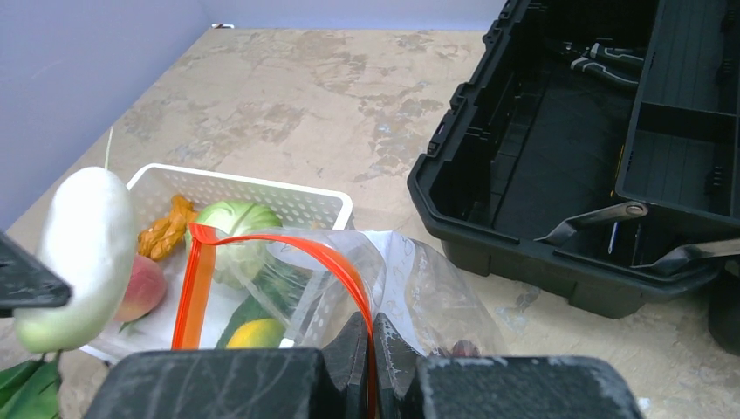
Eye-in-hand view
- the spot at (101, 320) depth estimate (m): 0.242
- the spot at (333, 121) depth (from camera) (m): 0.566
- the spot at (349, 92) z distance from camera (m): 0.597
